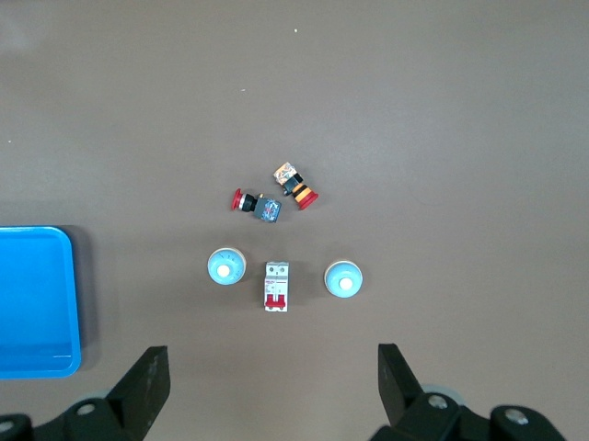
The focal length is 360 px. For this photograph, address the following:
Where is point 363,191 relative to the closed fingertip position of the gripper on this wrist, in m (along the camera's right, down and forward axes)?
(0.124, -0.111, 0.437)

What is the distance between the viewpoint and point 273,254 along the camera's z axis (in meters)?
0.61

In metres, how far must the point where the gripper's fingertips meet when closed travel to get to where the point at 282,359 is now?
0.51

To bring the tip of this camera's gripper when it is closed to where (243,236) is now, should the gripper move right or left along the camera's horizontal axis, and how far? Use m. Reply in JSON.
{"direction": "left", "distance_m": 0.080}

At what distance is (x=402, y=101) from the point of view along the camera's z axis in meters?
0.58

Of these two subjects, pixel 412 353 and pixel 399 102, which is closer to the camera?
pixel 399 102

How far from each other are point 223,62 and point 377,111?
0.873ft

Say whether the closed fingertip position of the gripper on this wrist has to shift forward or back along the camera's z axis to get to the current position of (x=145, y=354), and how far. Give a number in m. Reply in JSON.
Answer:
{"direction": "back", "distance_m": 0.023}

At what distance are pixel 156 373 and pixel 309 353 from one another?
530 millimetres

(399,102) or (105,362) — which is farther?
(105,362)

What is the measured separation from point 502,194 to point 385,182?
20.0 cm

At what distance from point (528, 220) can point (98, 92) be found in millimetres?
756

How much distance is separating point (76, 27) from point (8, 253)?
0.40 m

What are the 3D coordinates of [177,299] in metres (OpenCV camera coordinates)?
(-0.209, 0.137, 0.623)

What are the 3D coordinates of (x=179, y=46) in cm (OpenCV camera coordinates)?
(-19.2, -28.7, 57.7)

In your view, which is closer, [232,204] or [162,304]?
[232,204]

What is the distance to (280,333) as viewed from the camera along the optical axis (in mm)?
628

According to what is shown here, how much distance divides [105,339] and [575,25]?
37.46 inches

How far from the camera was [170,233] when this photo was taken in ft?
2.00

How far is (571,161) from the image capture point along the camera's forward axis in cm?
59.2

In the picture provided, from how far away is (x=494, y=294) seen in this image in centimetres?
61.7

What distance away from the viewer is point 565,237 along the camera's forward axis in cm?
60.5

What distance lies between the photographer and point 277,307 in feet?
1.81

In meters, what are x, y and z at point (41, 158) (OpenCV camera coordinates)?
(-0.432, -0.108, 0.598)

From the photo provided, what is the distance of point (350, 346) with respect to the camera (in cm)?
63.0
